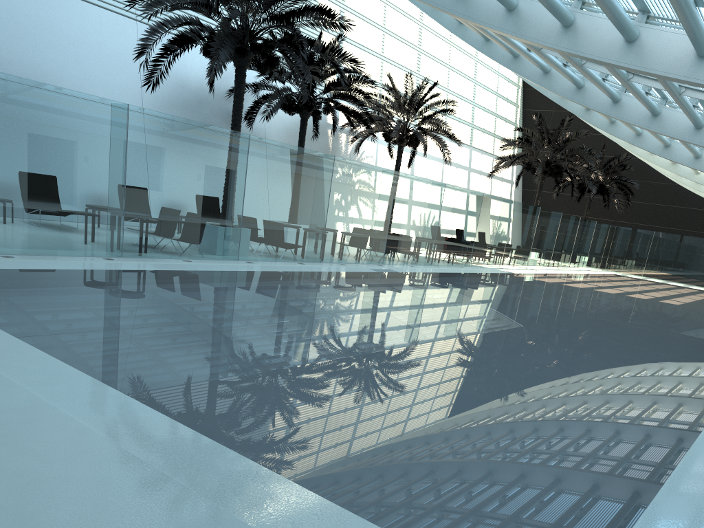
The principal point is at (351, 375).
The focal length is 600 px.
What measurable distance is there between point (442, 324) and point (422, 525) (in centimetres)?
656

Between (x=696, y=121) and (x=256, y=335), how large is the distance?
35.5 feet

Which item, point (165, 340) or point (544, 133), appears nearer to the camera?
point (165, 340)

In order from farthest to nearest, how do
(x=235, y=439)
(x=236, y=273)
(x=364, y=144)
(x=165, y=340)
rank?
(x=364, y=144) > (x=236, y=273) > (x=165, y=340) > (x=235, y=439)

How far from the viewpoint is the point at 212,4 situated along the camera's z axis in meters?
12.5

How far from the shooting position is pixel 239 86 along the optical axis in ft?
43.7

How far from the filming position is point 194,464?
353 centimetres

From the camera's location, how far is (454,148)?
32531 mm

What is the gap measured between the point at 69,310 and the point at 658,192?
3705 centimetres

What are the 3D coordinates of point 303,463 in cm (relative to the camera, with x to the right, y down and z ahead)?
(-31, 56, 381)

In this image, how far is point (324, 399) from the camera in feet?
16.7

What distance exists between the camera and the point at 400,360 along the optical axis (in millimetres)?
6831

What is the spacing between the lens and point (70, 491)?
2991mm

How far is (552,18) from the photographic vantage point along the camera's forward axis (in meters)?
8.66

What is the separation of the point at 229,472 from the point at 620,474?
2.87m

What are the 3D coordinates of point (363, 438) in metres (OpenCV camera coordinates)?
(0.08, 0.46, 4.37)

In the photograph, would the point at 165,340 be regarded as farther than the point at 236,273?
No

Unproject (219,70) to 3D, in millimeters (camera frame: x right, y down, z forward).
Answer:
(-2582, -5953, 11696)

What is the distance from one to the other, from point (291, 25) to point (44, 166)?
561cm

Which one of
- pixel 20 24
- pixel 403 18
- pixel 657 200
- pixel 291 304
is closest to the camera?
pixel 291 304

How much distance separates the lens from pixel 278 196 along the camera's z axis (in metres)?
13.7

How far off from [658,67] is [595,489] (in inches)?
262
